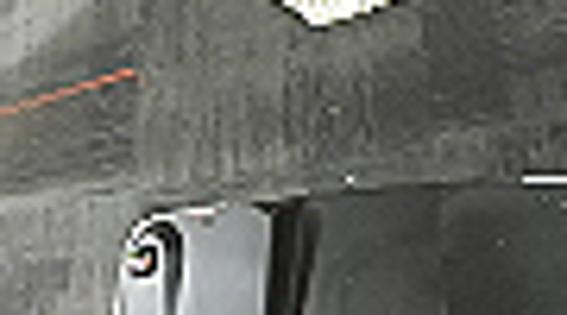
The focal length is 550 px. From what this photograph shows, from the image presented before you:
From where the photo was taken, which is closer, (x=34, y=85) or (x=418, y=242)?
(x=418, y=242)

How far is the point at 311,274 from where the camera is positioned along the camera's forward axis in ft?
1.97

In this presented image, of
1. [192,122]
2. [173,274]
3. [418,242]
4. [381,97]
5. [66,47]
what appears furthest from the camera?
[66,47]

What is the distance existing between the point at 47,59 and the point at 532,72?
113.4cm

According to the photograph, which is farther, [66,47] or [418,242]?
[66,47]

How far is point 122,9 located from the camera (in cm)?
124.2

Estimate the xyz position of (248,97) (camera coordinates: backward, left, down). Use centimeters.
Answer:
(-100.2, 6.1, -10.9)

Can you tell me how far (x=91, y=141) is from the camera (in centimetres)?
124.2

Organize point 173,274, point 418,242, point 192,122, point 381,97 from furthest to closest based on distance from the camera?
1. point 192,122
2. point 381,97
3. point 173,274
4. point 418,242

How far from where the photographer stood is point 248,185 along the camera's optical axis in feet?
3.21

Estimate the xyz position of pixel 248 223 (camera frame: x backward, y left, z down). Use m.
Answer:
(-0.619, 0.036, 0.072)

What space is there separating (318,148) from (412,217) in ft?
1.21

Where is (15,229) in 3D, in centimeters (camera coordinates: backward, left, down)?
(-135.3, 61.4, 16.5)

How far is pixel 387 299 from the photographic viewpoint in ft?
1.78

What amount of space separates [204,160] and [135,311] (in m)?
0.40

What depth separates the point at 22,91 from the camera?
1.42 m

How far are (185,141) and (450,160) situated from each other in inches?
20.64

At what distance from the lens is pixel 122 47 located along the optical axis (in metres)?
1.23

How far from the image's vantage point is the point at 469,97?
2.508ft

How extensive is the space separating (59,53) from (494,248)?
118.2cm

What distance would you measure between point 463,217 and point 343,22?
504 millimetres

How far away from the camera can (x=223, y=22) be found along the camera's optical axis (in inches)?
41.81
